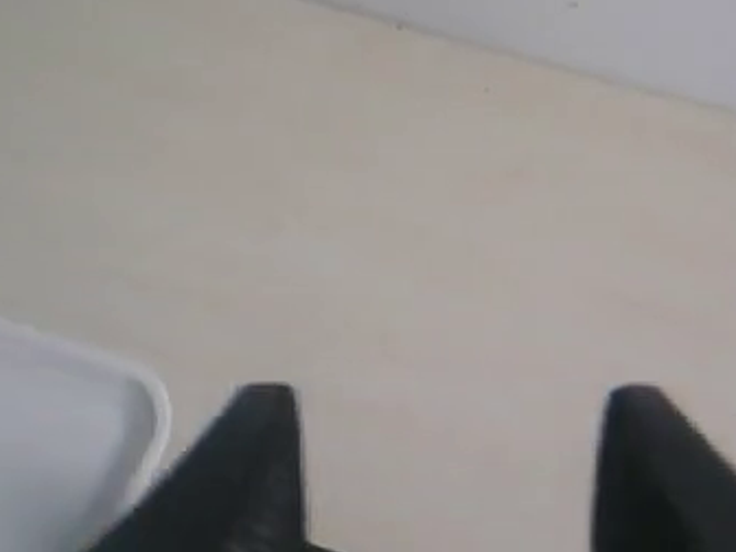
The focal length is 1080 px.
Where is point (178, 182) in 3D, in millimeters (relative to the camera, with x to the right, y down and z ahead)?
(-91, -45, 527)

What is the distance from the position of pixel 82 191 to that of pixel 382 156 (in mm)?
144

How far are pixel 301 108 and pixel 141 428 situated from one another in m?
0.190

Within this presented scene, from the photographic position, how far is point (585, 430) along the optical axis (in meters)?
0.452

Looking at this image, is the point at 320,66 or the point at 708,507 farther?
the point at 320,66

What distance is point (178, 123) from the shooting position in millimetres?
549

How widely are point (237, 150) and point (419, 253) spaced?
4.30 inches

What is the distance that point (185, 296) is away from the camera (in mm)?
489

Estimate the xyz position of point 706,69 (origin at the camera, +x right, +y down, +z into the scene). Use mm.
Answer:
(174, -106, 539)

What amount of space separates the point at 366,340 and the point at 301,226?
7.0 cm

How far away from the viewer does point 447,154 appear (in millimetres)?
540

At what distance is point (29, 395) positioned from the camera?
18.04 inches

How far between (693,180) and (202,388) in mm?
259

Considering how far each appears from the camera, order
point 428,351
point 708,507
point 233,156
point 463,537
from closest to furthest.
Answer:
1. point 708,507
2. point 463,537
3. point 428,351
4. point 233,156

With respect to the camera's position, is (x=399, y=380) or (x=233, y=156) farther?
(x=233, y=156)

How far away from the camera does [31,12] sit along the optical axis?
596 millimetres

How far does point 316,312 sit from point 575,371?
11.6 centimetres

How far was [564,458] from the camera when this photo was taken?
1.459 ft

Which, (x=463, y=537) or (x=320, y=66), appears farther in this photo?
(x=320, y=66)

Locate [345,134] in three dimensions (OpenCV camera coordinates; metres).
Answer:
(-0.012, -0.072, 0.547)

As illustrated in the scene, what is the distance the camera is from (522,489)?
437 millimetres

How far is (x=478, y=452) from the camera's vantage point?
0.446 metres

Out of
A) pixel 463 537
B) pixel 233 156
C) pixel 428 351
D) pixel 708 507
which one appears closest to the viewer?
pixel 708 507
